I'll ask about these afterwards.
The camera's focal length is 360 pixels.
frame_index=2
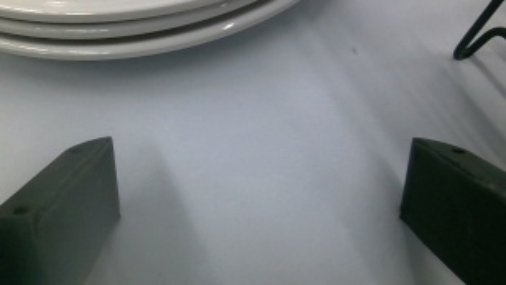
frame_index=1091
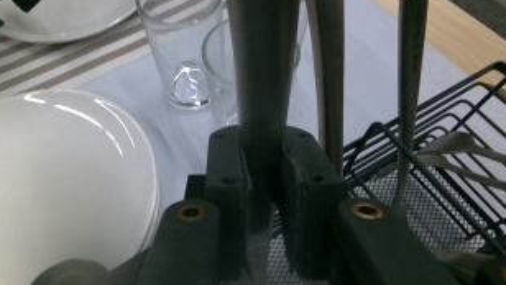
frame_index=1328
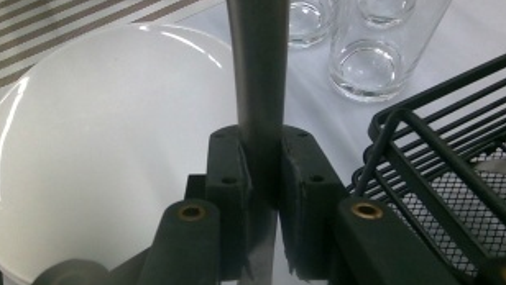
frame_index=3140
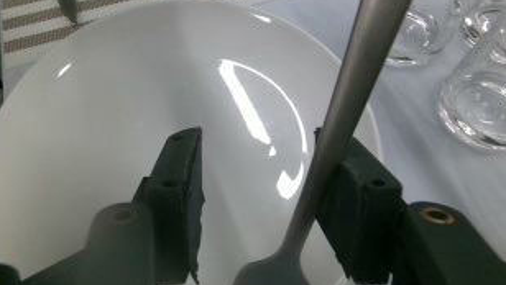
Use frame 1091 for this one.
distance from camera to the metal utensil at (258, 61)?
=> About 7.4 centimetres
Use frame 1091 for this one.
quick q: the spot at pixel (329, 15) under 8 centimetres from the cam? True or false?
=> False
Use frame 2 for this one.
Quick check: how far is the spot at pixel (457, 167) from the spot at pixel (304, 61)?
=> About 6.8 centimetres
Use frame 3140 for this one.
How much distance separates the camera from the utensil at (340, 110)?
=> About 7.4 centimetres
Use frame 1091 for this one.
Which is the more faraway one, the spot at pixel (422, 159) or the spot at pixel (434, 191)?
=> The spot at pixel (434, 191)
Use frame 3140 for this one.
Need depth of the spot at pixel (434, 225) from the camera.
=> About 6.7 centimetres
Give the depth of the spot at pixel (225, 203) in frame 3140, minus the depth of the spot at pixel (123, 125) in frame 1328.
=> -6.8 centimetres
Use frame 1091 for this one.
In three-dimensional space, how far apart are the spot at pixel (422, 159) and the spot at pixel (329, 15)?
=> About 13.1 centimetres
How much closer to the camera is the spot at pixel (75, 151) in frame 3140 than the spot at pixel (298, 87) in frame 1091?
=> 15.9 centimetres
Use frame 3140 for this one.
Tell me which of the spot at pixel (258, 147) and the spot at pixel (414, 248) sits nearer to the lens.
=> The spot at pixel (414, 248)
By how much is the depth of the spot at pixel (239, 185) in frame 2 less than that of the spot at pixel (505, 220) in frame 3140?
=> 9.2 centimetres
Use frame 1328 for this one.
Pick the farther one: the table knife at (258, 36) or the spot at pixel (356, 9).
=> The spot at pixel (356, 9)
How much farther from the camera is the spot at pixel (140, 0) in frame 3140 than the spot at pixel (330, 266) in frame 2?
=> 16.4 centimetres
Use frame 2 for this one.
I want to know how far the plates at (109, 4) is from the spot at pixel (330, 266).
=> About 9.3 centimetres
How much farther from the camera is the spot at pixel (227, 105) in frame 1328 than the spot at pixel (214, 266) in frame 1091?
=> 18.8 centimetres
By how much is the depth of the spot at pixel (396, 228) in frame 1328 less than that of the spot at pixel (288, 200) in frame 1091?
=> 2.1 centimetres
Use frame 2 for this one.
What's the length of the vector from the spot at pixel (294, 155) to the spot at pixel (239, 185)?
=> About 2.0 centimetres
